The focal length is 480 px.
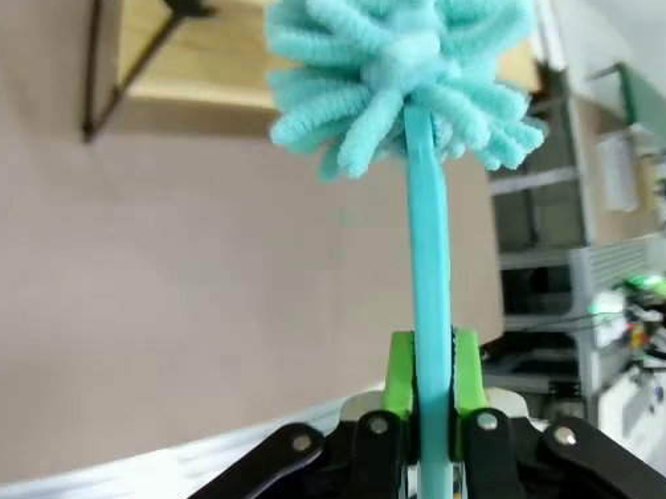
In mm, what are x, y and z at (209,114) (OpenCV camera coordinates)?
(-165, -177, 605)

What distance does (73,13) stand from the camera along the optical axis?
1.594ft

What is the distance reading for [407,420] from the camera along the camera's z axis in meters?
0.11

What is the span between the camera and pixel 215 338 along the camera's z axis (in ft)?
1.93

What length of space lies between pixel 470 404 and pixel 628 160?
85.81 inches

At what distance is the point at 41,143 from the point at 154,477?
19.80 inches

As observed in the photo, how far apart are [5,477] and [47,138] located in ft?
1.26

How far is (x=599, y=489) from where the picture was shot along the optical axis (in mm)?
79

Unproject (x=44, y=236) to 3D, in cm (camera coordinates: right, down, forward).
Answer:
(-32.0, -1.2, 46.6)

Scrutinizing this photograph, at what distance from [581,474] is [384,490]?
0.04 metres

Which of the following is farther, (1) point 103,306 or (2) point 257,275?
(2) point 257,275

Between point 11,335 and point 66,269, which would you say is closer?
point 11,335

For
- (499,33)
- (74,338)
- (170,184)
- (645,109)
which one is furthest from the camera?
(645,109)

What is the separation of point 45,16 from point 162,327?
1.339ft

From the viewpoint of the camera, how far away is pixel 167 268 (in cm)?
55.8

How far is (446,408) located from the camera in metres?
0.12

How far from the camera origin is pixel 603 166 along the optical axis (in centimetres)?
173.4

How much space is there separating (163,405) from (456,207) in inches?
25.38

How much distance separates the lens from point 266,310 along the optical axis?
2.100ft

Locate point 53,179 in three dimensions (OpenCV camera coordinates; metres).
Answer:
(-0.316, -0.076, 0.475)

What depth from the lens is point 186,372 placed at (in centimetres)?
56.1

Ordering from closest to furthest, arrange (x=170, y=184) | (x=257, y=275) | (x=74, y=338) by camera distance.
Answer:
(x=74, y=338) < (x=170, y=184) < (x=257, y=275)

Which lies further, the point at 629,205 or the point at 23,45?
the point at 629,205
